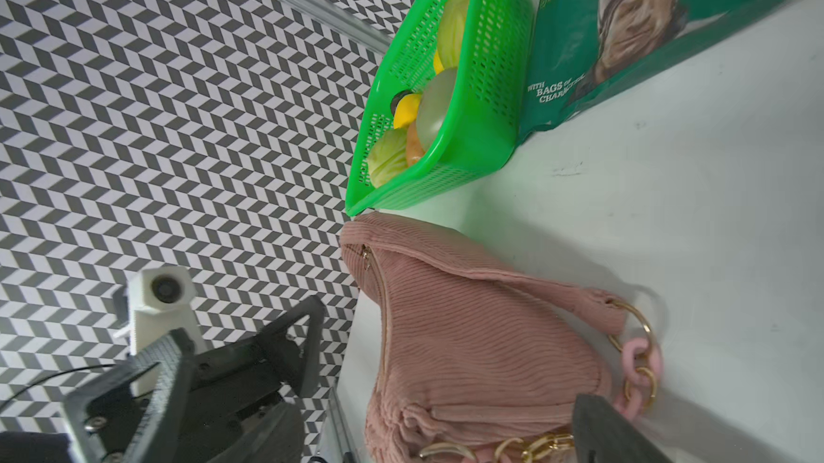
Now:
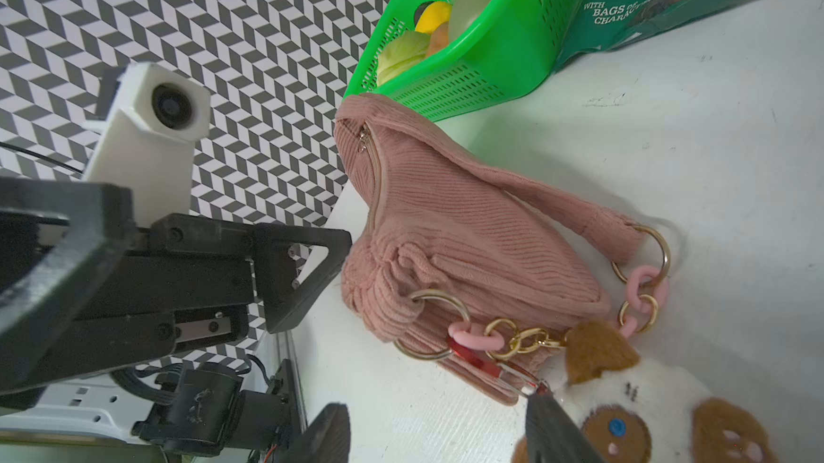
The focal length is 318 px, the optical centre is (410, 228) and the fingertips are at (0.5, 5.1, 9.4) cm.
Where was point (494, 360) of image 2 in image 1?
out of view
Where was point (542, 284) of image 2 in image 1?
[537, 396]
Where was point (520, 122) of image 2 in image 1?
[501, 194]
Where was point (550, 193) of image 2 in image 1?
[534, 283]
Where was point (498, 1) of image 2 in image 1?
[452, 115]
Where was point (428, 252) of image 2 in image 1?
[427, 406]
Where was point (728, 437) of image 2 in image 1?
out of view
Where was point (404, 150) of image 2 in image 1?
[401, 270]
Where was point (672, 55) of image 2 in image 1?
[611, 124]
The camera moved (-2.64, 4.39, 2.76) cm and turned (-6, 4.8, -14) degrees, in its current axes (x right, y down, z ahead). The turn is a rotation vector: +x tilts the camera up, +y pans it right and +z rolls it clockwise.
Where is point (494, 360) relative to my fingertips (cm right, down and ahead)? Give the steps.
Same point in image 1: out of view, so can't triangulate
Depth by eye ≈ 13.9 cm
Right of the camera ≈ 3.6 cm
Down from the camera ≈ 5.4 cm
From the fingertips = (right, down, depth) − fingertips = (3.6, 5.4, 13.9) − (0.5, 5.1, 9.4) = (3.1, 0.3, 4.5) cm
If I closed now, would that point be between the fingertips? no
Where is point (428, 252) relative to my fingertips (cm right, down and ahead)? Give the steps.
Same point in image 1: (427, 406)
Lens distortion: small, but non-square pixels can throw off triangulation
Depth by eye ≈ 13.2 cm
Right of the camera = (x − centre x) × depth ÷ focal length = (428 − 410) × 13.2 ÷ 318 = 0.7 cm
Down from the camera = (y − centre y) × depth ÷ focal length = (252 − 228) × 13.2 ÷ 318 = 1.0 cm
From the fingertips = (right, down, depth) − fingertips = (0.7, 1.0, 13.2) − (0.5, 5.1, 9.4) = (0.2, -4.1, 3.8) cm
If I closed now, would that point be between the fingertips? no
